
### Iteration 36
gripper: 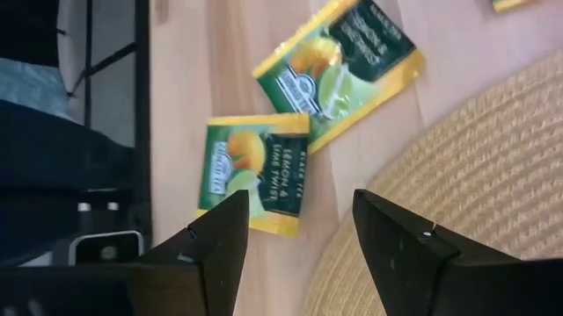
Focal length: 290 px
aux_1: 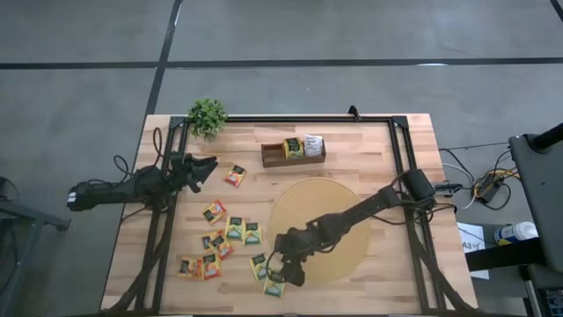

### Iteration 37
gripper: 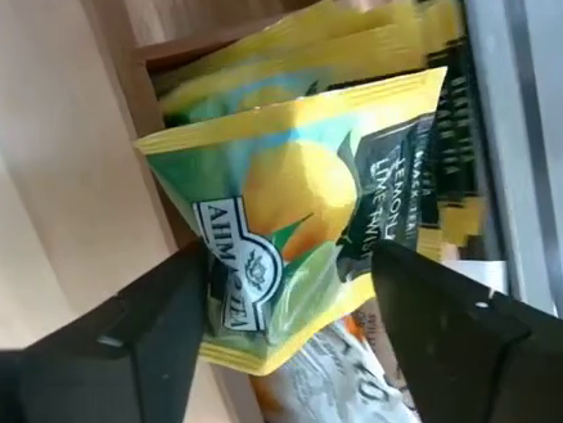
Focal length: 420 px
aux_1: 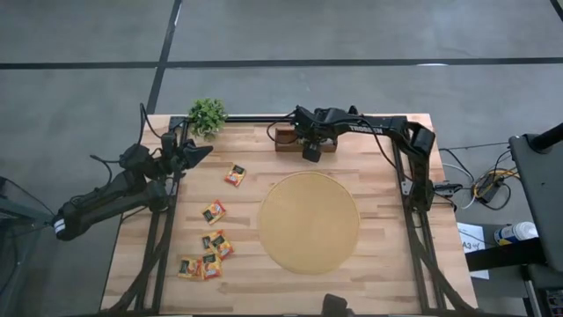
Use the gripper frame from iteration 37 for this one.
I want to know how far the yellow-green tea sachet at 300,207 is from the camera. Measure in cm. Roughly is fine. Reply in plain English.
The yellow-green tea sachet at 300,207 lies at roughly 9 cm from the camera.
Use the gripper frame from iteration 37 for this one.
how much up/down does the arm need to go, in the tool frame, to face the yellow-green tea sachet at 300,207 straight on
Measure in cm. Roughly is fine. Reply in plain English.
Seen from the wrist camera, the yellow-green tea sachet at 300,207 sits off the gripper axis vertically, at 2 cm up.
